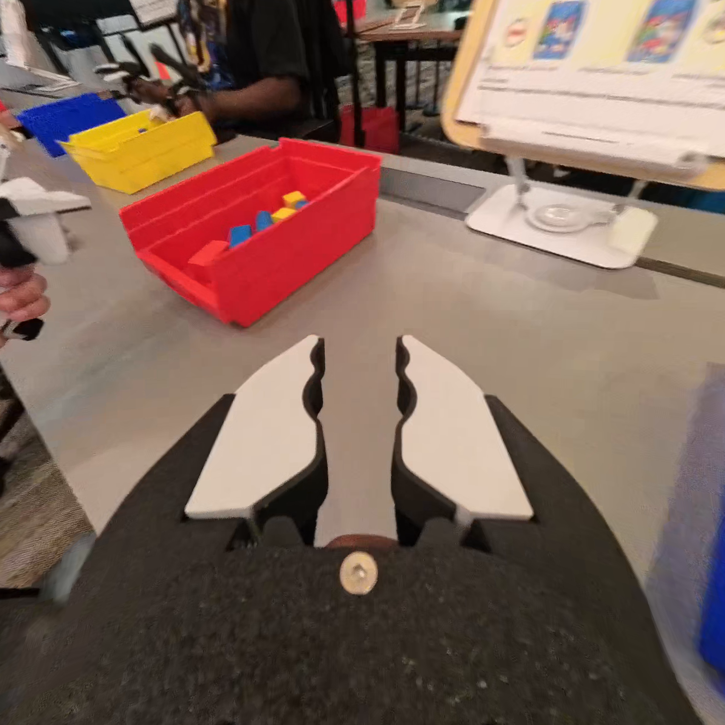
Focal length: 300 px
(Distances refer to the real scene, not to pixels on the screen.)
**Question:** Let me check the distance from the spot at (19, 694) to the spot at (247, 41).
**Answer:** 56 inches

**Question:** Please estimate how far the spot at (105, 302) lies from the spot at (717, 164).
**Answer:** 28 inches

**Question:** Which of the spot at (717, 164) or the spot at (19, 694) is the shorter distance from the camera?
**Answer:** the spot at (19, 694)

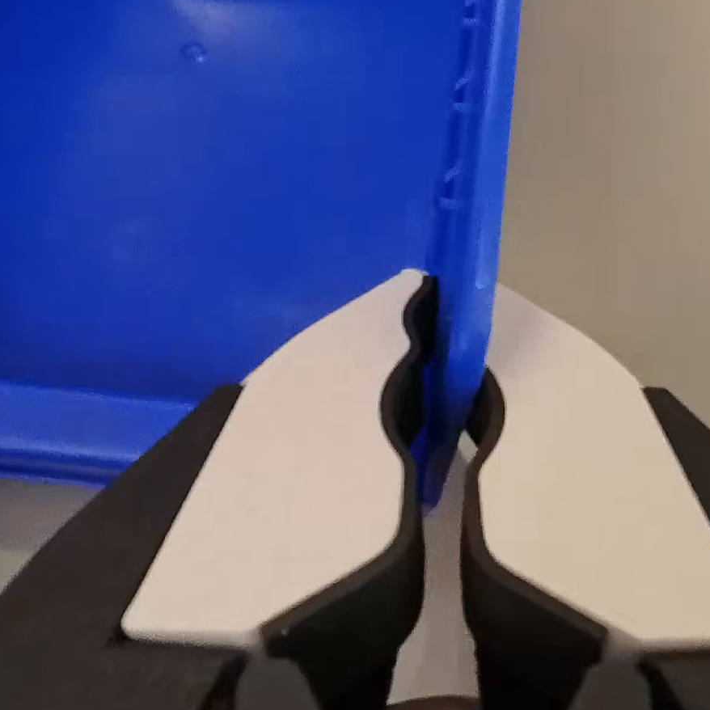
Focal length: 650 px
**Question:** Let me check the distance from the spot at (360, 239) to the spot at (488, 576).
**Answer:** 6 inches

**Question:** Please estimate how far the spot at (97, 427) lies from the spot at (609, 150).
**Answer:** 7 inches

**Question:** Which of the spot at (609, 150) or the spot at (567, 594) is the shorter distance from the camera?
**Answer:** the spot at (567, 594)

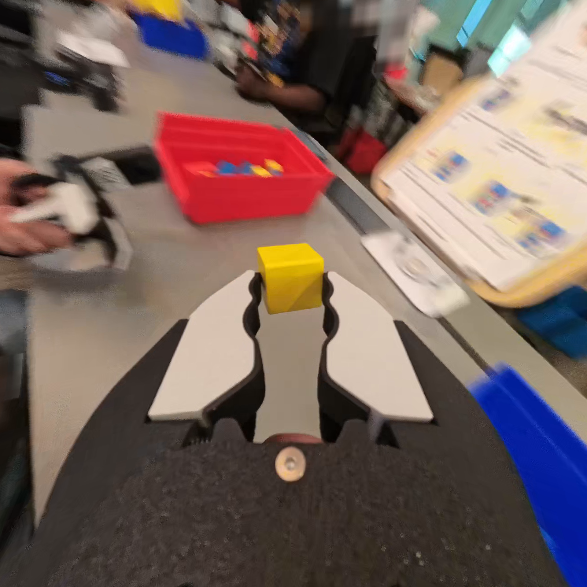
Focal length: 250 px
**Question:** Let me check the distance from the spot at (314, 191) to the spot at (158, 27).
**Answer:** 50 inches

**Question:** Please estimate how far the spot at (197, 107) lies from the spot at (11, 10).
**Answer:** 36 inches

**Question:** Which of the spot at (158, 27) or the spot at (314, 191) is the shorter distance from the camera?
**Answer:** the spot at (314, 191)

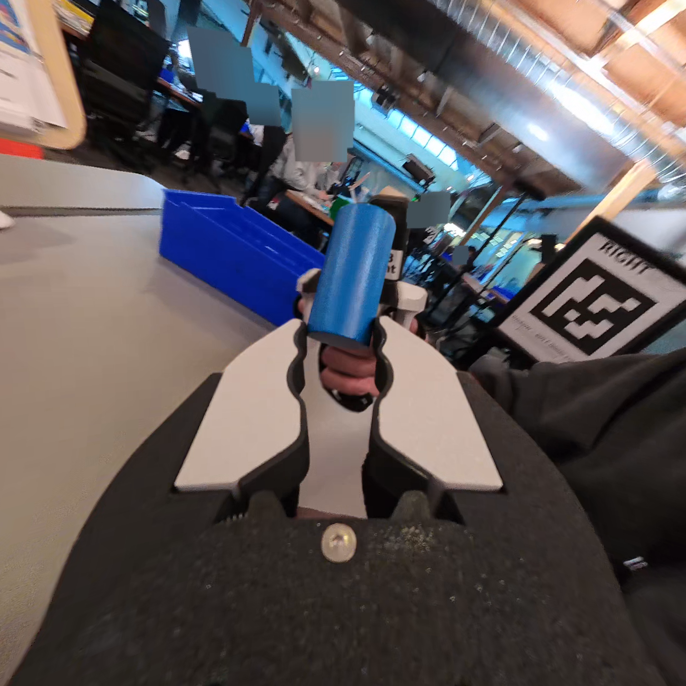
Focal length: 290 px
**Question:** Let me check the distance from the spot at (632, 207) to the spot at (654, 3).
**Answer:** 107 inches

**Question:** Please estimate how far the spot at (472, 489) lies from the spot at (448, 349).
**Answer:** 137 inches

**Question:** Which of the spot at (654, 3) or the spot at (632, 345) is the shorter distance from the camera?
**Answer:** the spot at (632, 345)

